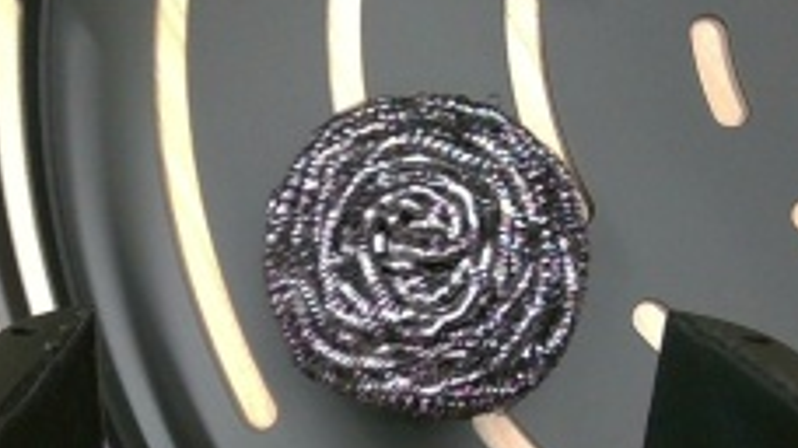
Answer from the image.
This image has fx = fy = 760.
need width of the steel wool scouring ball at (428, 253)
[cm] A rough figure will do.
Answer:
Approximately 6 centimetres.
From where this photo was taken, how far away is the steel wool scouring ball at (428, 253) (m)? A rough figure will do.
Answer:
Approximately 0.13 metres.
